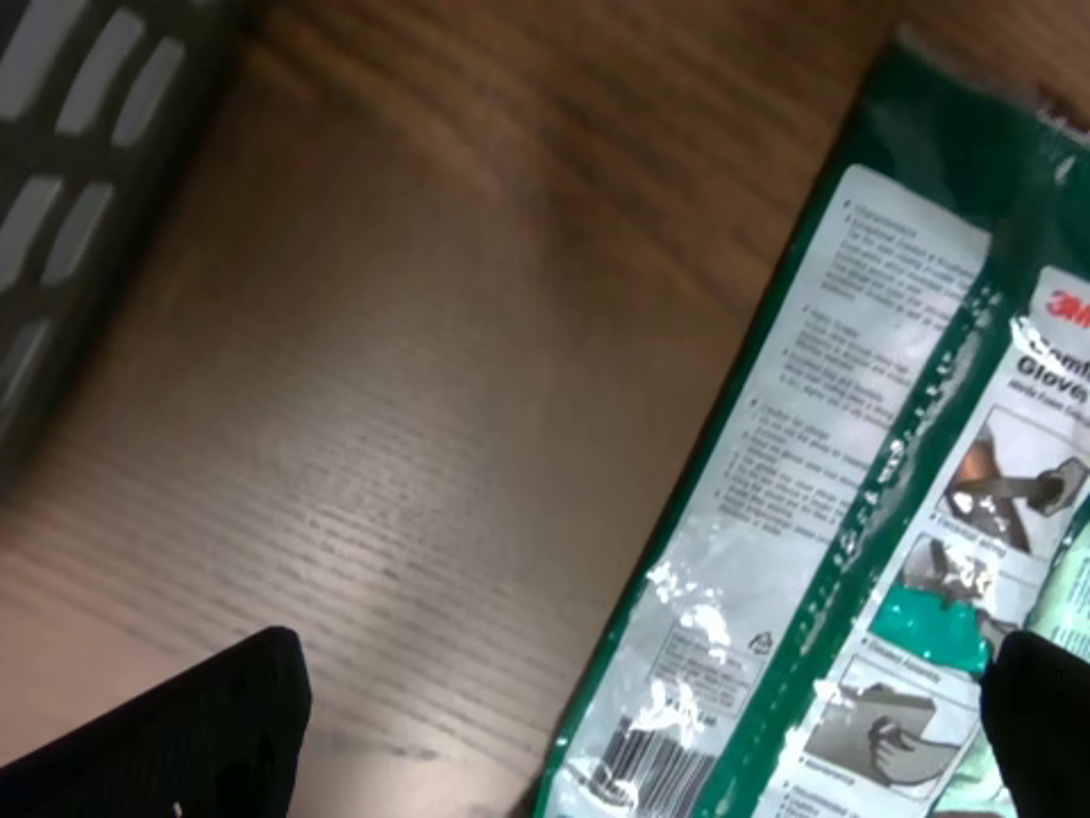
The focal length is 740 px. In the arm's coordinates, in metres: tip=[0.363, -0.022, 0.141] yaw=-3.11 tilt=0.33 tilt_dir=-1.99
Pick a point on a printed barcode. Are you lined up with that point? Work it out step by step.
Printed barcode: pixel (652, 773)
Going straight down, the gripper lands at: (569, 441)
Offset right in the picture ≈ 0.027 m
Offset up in the picture ≈ -0.114 m
Picture right, in the arm's axes = (cos(yaw), sin(yaw)) = (cos(-3.11), sin(-3.11)) = (-1.000, -0.032)
Picture up, in the arm's axes = (-sin(yaw), cos(yaw)) = (0.032, -1.000)
Move = offset right × picture right + offset up × picture up = 0.027 × (-1.000, -0.032) + (-0.114) × (0.032, -1.000) = (-0.031, 0.113) m
Target = tip + move = (0.363, -0.022) + (-0.031, 0.113) = (0.332, 0.091) m
Length of the move = √((-0.031)² + 0.113²) = 0.117 m
Lined up (within 0.02 m)? 0.117 ≥ 0.02, so no
